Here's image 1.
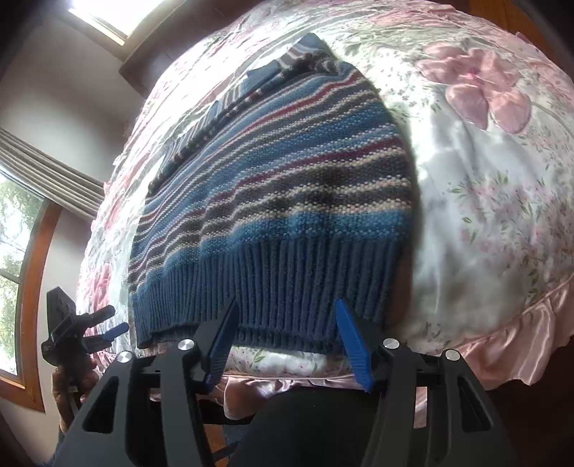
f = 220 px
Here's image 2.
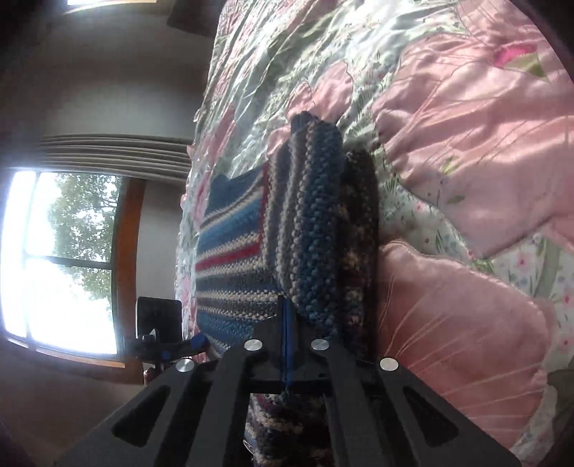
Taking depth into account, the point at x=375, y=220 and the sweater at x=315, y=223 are 3.7 centimetres apart.
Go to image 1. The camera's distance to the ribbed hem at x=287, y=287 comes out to 16.8 centimetres.
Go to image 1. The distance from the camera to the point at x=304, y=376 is 15.2 centimetres.
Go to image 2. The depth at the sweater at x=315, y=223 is 11.1 centimetres.
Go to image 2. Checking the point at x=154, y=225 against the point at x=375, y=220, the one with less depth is the point at x=375, y=220.
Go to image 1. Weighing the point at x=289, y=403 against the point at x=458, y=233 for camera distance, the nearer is the point at x=458, y=233.
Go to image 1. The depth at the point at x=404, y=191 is 13.1 centimetres.
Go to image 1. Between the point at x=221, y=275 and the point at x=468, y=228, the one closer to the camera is the point at x=468, y=228.
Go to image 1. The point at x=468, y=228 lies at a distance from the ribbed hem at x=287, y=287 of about 14.0 centimetres.
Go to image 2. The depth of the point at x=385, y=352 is 10.1 centimetres.
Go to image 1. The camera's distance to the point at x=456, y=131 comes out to 11.7 centimetres.
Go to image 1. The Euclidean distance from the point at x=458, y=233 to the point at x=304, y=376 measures 15.4 centimetres.
